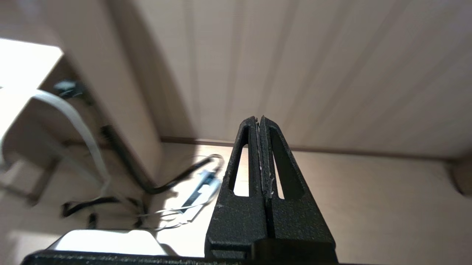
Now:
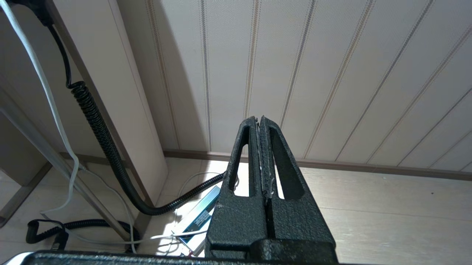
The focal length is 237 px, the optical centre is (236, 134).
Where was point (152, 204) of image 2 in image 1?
[153, 184]
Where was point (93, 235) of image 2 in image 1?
[110, 209]
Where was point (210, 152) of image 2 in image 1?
[198, 139]
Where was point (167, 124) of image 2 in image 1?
[162, 120]
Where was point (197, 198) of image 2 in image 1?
[190, 177]
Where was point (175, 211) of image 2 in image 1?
[172, 189]
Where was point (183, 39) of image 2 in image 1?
[175, 68]
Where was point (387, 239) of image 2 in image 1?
[329, 207]
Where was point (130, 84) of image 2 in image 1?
[135, 105]
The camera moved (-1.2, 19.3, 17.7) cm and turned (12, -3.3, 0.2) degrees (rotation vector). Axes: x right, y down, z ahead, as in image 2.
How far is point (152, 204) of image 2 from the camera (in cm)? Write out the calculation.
Match in image 1: (153, 184)
Lens distortion: small
Corrected for the turn = (153, 184) rotated by (-12, 3.3, -0.2) degrees = (163, 238)
Shift in y = 238 − 204 = 34 px
Pixels from centre = 238 − 134 = 104 px
Depth = (focal length × move down − pixels from centre × move ahead) / shift = (237 × 19.3 − 104 × 17.7) / 34 = (4574.1 − 1840.8) / 34 = 2733.3 / 34 = 80.4 cm
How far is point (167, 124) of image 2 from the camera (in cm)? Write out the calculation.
Match in image 1: (162, 120)
Lens distortion: small
Corrected for the turn = (162, 120) rotated by (-12, 3.3, -0.2) degrees = (176, 170)
Shift in y = 170 − 124 = 46 px
Pixels from centre = 170 − 134 = 36 px
Depth = (focal length × move down − pixels from centre × move ahead) / shift = (237 × 19.3 − 36 × 17.7) / 46 = (4574.1 − 637.2) / 46 = 3936.9 / 46 = 85.6 cm
